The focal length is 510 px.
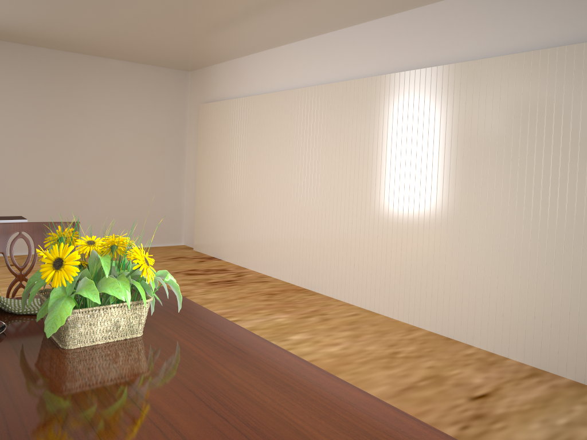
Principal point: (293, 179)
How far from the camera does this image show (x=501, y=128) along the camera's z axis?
3311 mm

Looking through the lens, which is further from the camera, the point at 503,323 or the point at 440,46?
the point at 440,46

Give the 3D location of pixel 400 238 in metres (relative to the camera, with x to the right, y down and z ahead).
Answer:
(0.84, 0.46, 3.96)

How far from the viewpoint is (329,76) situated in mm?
4781

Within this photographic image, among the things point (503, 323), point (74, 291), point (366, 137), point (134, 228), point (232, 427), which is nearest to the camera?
point (232, 427)

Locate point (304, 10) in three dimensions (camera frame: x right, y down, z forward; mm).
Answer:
(87, -1388, 4148)

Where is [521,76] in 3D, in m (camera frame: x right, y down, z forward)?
(1.44, -0.65, 3.21)

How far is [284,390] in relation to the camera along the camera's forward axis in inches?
34.8

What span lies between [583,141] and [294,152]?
2.73m

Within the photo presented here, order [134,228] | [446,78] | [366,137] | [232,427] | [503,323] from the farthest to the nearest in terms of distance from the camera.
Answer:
[134,228] > [366,137] > [446,78] > [503,323] > [232,427]

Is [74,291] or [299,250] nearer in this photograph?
[74,291]

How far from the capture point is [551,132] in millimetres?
3053

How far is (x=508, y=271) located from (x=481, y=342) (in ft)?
1.74

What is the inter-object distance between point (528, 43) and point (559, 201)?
1040 millimetres

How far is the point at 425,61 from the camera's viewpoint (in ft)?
12.8

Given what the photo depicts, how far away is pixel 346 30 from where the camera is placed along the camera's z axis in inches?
181

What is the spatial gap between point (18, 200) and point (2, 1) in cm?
251

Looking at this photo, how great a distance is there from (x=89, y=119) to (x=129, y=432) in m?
6.20

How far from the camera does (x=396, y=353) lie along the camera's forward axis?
323 centimetres

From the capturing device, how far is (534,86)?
124 inches

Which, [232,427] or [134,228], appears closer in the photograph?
[232,427]

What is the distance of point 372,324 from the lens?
382cm

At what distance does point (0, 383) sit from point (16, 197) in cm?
573
